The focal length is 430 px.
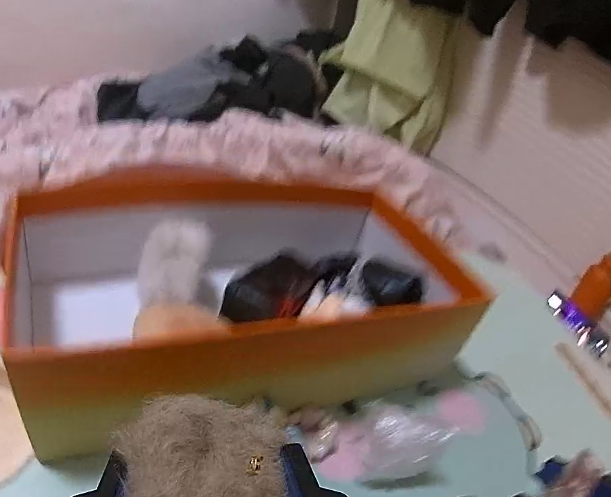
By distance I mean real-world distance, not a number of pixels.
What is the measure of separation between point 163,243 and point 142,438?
141mm

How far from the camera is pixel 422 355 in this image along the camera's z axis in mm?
227

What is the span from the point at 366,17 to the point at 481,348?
2.880ft

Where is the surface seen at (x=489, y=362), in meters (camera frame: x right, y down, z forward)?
(0.143, 0.077, 0.296)

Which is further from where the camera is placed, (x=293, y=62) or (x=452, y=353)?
(x=293, y=62)

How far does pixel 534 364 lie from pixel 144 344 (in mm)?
318

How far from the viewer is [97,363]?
119mm

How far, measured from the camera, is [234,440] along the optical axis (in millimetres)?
108

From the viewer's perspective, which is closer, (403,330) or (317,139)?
(403,330)

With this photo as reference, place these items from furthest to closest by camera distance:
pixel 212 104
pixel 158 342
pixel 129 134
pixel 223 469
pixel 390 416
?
pixel 212 104, pixel 129 134, pixel 390 416, pixel 158 342, pixel 223 469

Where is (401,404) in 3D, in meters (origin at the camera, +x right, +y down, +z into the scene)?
(0.059, 0.088, 0.235)

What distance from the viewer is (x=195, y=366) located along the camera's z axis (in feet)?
0.467

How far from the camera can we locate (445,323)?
0.213 metres

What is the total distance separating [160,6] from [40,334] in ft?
3.981

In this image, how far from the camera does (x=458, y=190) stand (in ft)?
3.210

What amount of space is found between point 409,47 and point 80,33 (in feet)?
2.879

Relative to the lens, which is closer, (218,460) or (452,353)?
(218,460)

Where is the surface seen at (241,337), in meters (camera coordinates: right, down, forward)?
(-0.022, 0.031, 0.145)

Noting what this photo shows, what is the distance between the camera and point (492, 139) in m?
0.880

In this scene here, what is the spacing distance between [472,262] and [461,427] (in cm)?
24.7

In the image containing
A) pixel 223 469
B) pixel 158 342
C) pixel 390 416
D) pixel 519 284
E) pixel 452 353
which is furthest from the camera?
pixel 519 284

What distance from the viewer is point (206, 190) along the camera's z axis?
0.837 ft

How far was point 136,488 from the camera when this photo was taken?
9.0 cm
